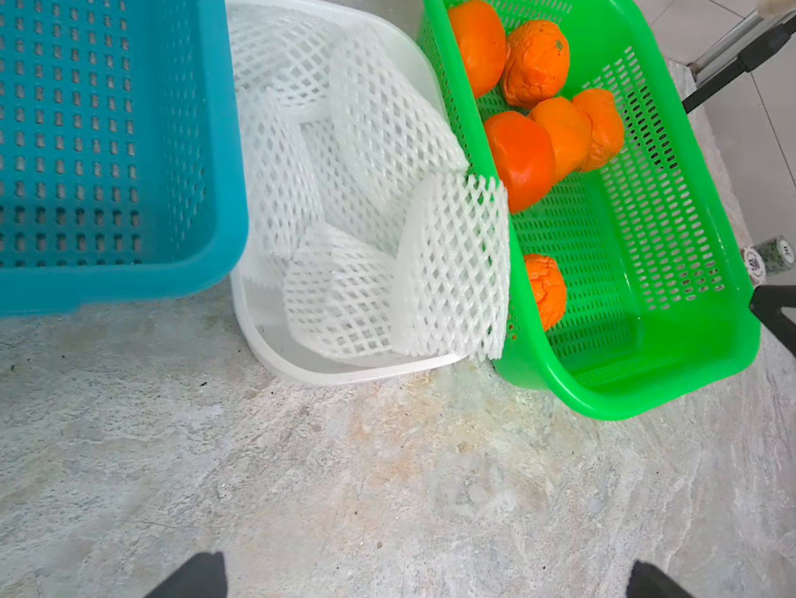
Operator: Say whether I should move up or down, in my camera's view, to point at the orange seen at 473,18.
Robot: up
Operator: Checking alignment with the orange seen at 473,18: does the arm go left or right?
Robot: right
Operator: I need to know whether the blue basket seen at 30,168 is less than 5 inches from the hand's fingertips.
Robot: No.
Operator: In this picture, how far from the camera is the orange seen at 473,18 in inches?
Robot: 14.3
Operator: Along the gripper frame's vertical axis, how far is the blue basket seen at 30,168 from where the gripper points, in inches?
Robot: up 1.8
